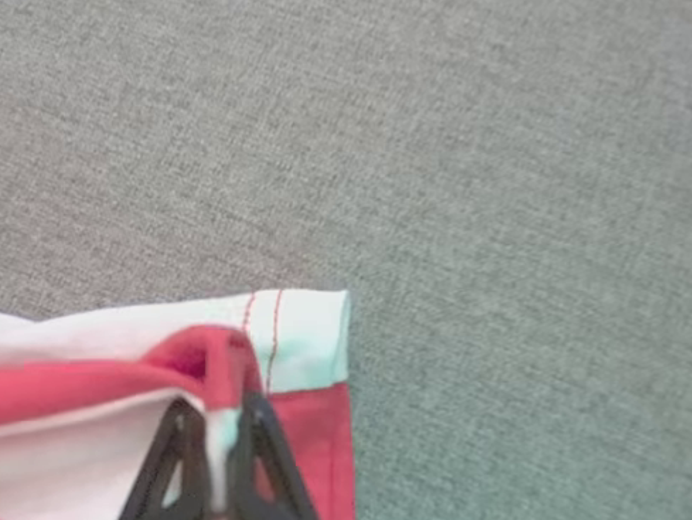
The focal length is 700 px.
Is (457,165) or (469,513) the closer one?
(469,513)

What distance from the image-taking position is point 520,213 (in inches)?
7.28

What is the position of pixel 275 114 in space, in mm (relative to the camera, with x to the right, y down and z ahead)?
(-19, -39, 190)

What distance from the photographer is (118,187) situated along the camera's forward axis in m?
0.178

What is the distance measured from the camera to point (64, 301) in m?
0.165

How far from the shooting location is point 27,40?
0.193 meters

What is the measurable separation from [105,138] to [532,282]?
0.375 feet

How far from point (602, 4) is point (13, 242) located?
172 mm

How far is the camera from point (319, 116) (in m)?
0.191

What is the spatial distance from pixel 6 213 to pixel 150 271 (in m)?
0.043

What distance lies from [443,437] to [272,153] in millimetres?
82

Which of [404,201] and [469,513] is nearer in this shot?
[469,513]

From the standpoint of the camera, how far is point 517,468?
0.163 metres

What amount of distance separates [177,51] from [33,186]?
0.182 ft

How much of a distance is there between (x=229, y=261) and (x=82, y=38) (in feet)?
0.269

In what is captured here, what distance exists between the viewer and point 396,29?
0.668 feet

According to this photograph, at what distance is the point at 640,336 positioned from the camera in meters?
0.177

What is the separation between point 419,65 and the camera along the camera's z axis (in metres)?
0.200

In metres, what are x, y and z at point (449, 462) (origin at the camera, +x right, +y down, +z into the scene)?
(0.023, 0.045, 0.161)

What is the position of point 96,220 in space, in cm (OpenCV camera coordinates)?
(-6.3, -1.0, 17.4)
